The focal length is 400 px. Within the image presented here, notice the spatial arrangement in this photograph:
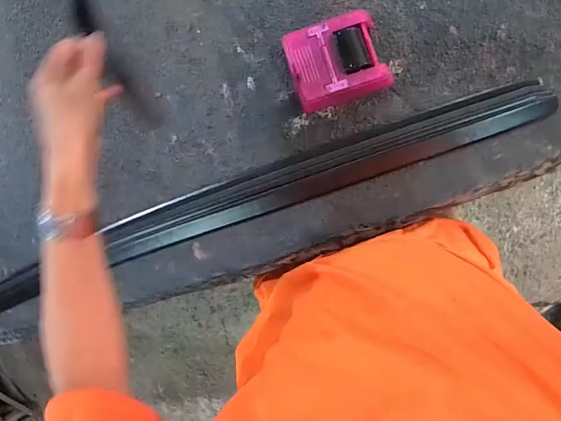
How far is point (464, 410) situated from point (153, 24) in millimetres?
581

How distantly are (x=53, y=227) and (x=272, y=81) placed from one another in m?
0.315

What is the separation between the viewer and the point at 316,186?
48.5 centimetres

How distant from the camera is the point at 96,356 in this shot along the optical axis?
1.032 ft

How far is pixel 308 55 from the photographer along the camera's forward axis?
432mm

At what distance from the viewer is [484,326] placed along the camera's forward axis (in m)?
0.280

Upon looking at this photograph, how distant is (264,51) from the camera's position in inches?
18.88

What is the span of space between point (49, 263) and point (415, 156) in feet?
1.354

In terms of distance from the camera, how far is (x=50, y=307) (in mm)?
307

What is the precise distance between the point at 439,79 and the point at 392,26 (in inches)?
3.52

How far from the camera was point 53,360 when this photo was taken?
30.7cm

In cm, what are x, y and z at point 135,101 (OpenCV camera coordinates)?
(-21.4, -15.1, 53.1)

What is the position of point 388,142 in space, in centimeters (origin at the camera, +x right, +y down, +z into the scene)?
(13.0, -8.1, 45.9)

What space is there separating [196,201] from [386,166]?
251 mm

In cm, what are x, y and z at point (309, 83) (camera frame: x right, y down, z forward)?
(3.2, -14.5, 43.7)

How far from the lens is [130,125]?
533mm

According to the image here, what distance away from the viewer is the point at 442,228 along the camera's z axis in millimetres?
524

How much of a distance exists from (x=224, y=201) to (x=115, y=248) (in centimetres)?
19.5
